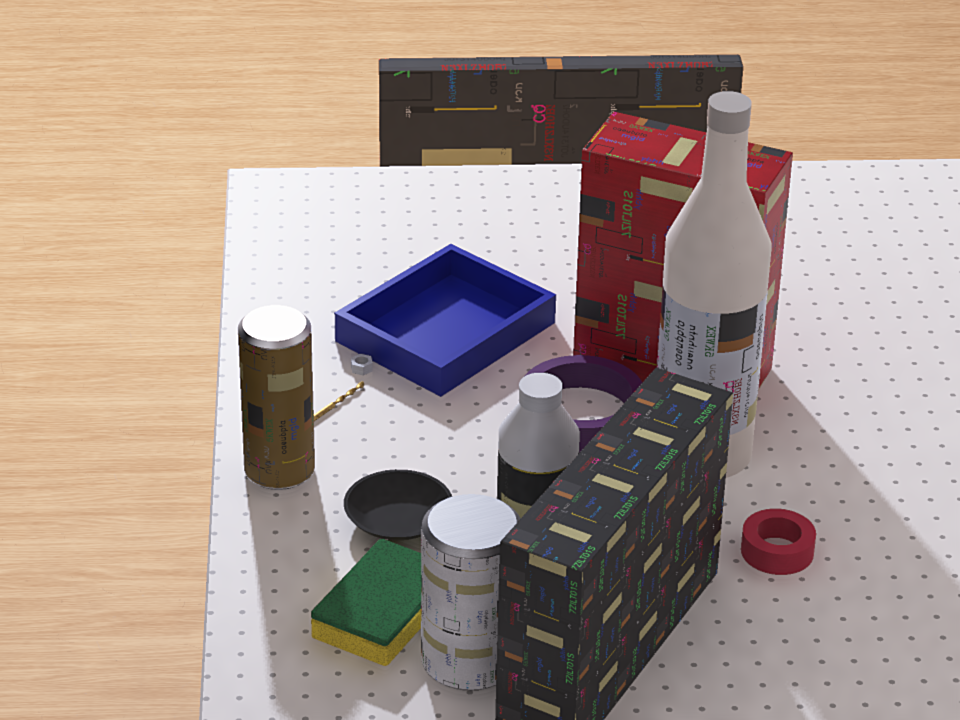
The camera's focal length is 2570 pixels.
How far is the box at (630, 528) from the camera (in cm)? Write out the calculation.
Physical span ≈ 26.2 cm
Endpoints: (496, 703), (732, 397)
Span in pixels = √((732 - 496)² + (703 - 397)²) = 386 px
Distance = focal length · physical span / span in pixels = 2570 · 26.2 / 386 = 174.4 cm
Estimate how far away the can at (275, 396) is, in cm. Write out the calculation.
Physical span ≈ 13.9 cm
Endpoints: (273, 306), (279, 489)
Span in pixels = √((279 - 273)² + (489 - 306)²) = 183 px
Distance = focal length · physical span / span in pixels = 2570 · 13.9 / 183 = 195.2 cm
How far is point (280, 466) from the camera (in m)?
1.887
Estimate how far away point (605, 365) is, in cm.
200.1
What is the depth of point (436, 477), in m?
1.920
